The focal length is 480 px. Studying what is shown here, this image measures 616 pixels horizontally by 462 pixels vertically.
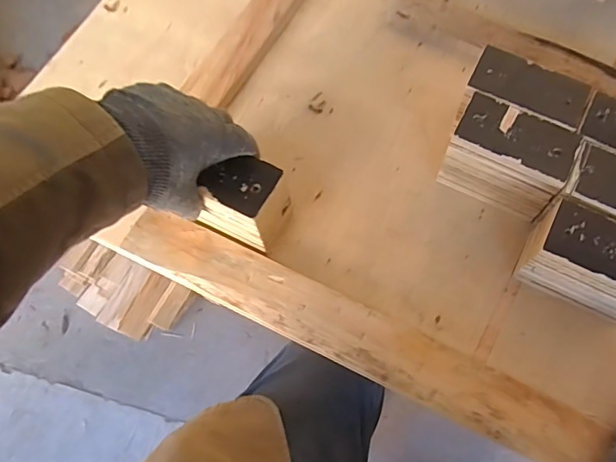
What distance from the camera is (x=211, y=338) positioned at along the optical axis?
1122 millimetres

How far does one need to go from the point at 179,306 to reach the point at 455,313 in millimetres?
721

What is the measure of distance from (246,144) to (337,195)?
141 millimetres

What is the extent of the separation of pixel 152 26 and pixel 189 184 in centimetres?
34.1

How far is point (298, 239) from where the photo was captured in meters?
0.526

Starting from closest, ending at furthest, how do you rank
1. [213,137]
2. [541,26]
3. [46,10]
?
1. [213,137]
2. [541,26]
3. [46,10]

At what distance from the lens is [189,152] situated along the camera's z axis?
0.403m

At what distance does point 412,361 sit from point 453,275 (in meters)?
0.111

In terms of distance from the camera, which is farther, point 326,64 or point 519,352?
point 326,64

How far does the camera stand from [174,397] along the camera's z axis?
3.585 feet

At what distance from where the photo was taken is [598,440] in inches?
16.15

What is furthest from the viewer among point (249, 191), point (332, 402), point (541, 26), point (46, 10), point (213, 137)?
point (46, 10)

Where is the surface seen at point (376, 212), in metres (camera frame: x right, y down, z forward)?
(0.080, -0.019, 0.540)

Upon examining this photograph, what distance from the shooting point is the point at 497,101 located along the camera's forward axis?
0.478 metres

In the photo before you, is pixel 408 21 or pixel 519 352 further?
pixel 408 21

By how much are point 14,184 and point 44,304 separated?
0.985 metres

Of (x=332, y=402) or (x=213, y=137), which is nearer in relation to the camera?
(x=213, y=137)

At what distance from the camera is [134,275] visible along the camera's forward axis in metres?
1.091

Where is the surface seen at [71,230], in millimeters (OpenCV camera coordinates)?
(-158, 2, 350)

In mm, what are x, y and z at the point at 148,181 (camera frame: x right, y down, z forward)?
(-119, -35, 390)

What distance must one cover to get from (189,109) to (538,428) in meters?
0.428

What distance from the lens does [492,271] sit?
1.640 ft

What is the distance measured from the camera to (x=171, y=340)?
3.662ft
